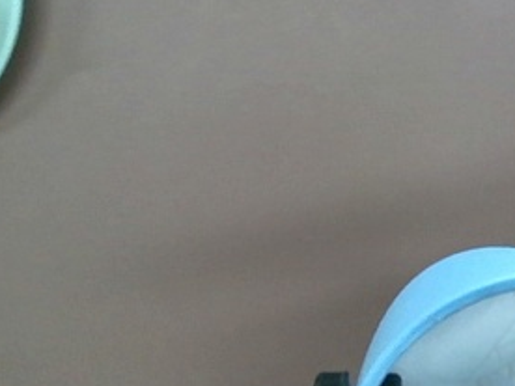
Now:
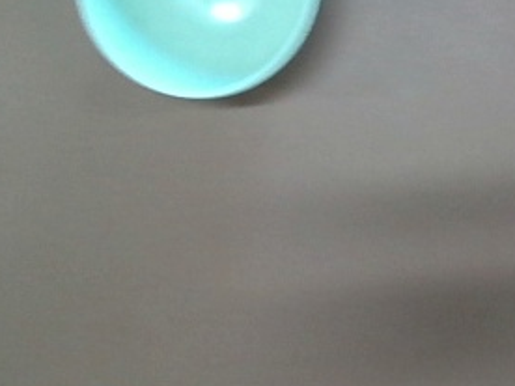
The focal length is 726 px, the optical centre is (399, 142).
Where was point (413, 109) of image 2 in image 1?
out of view
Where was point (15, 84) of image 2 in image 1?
out of view
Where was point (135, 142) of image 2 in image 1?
out of view
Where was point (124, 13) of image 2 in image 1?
out of view
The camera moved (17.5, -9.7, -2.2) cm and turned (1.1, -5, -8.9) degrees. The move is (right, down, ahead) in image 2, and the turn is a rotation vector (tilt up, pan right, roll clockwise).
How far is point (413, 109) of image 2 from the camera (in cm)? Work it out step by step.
Same point in image 1: out of view, so can't triangulate
Depth by eye: about 45.0 cm
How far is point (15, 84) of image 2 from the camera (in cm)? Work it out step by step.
Same point in image 1: out of view, so can't triangulate
Depth by eye: about 46.5 cm
